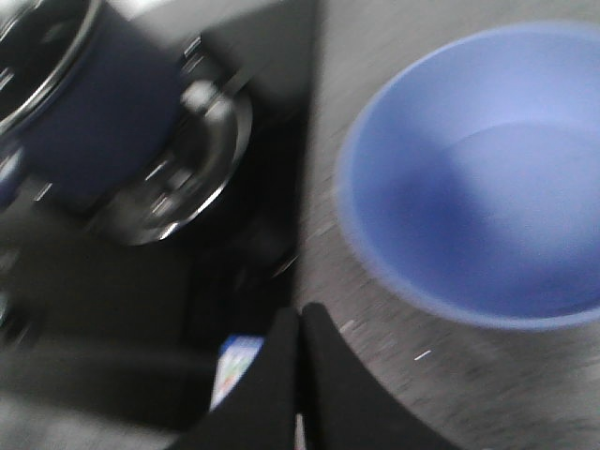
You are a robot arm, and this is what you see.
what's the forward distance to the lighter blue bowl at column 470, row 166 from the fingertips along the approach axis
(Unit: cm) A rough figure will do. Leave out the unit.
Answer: 16
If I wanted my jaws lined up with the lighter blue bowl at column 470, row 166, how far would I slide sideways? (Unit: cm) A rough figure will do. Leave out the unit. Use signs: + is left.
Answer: -10
